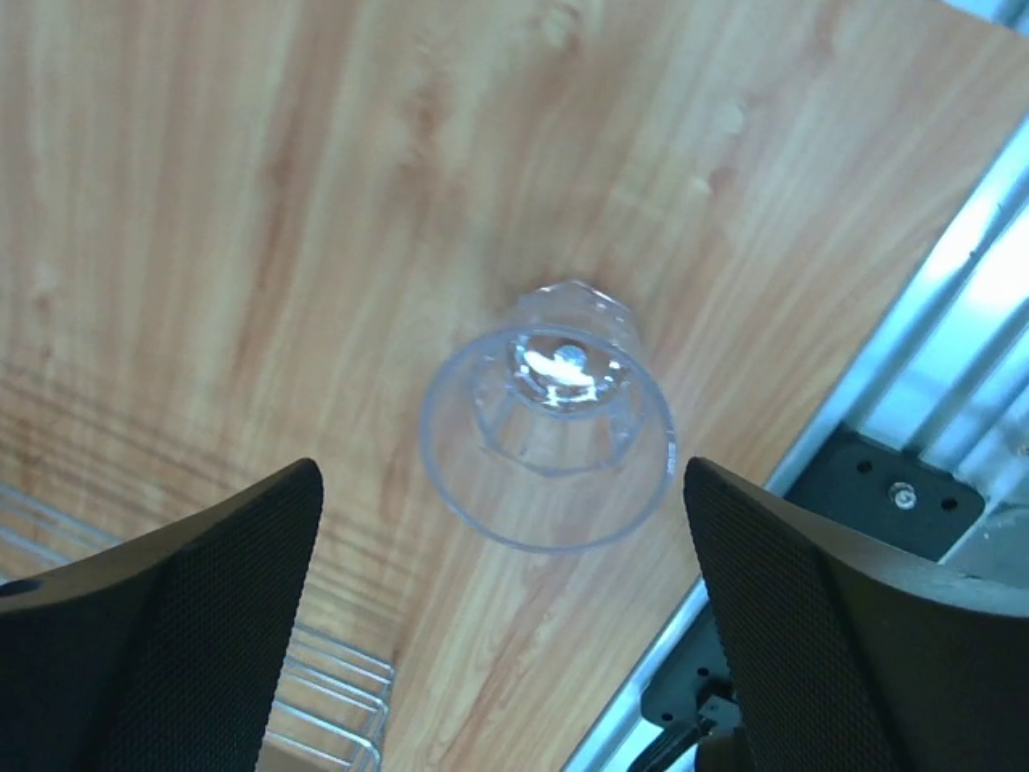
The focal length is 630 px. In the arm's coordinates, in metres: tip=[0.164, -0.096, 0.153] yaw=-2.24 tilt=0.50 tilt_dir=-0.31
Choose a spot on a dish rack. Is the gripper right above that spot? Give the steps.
Dish rack: pixel (330, 708)
Where the gripper would land: (560, 324)
Gap right in the picture ≈ -0.146 m
Gap up in the picture ≈ -0.277 m
Picture right, in the arm's axes = (cos(yaw), sin(yaw)) = (cos(-2.24), sin(-2.24)) = (-0.620, -0.784)
Picture up, in the arm's axes = (-sin(yaw), cos(yaw)) = (0.784, -0.620)
Move = gap right × picture right + gap up × picture up = -0.146 × (-0.620, -0.784) + (-0.277) × (0.784, -0.620) = (-0.127, 0.286) m
New position = tip + move = (0.164, -0.096) + (-0.127, 0.286) = (0.037, 0.190) m
Distance to move = √((-0.127)² + 0.286²) = 0.313 m
Lined up (within 0.02 m)? 0.313 ≥ 0.02, so no
